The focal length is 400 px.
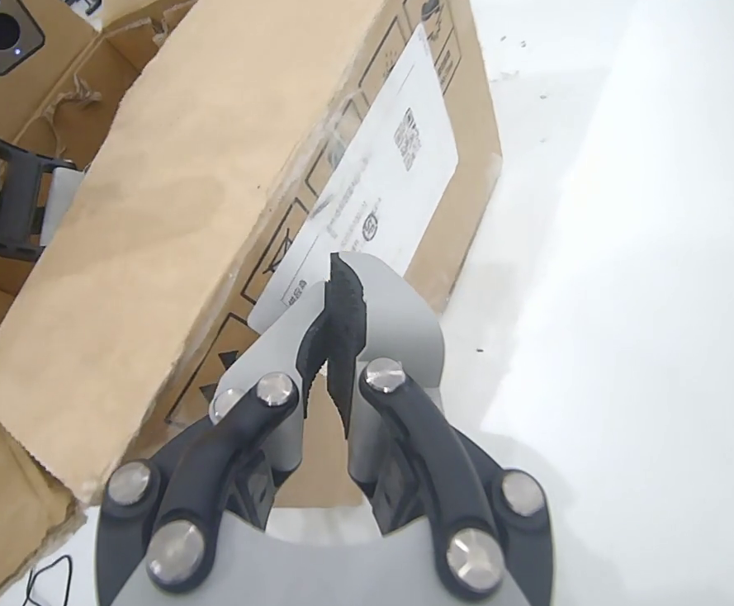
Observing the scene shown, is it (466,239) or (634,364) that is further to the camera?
(466,239)

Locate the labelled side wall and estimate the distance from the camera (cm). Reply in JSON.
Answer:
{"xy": [398, 137], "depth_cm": 15.5}

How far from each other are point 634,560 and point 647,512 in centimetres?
2.0

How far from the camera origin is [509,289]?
23.2cm

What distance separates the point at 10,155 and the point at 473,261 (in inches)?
9.40

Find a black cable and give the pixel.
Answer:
(40, 599)

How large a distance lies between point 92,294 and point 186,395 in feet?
0.169

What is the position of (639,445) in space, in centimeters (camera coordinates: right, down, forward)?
(12.0, 6.3, 18.0)

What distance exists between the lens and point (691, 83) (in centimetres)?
23.3

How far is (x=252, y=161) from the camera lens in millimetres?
120

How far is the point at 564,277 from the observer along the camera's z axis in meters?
0.222

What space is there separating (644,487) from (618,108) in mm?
219

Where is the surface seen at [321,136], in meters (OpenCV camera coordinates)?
(-0.015, -0.052, 0.121)

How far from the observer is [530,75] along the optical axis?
28.8 cm

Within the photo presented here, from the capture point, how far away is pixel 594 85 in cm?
26.2

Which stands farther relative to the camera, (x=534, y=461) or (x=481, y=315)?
(x=481, y=315)

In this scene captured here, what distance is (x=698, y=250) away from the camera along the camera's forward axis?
0.655 feet

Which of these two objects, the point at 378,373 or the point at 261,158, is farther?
the point at 261,158

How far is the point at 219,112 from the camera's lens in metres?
0.137
